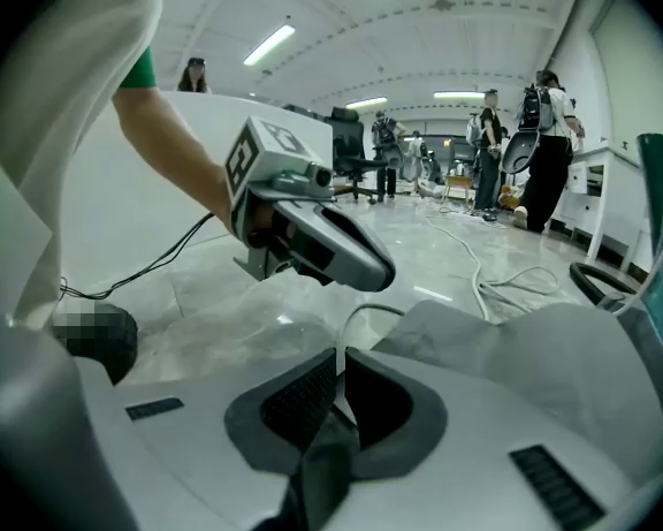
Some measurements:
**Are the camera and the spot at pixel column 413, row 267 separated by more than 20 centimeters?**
Yes.

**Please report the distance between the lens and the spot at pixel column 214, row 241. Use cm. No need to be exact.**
60 centimeters.

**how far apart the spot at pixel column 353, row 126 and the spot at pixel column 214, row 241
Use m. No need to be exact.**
2.11 meters.

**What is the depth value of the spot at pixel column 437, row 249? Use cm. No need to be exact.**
48 centimeters.

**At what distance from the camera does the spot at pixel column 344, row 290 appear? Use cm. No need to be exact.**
30 centimeters.

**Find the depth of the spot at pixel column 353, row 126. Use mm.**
1773 millimeters.

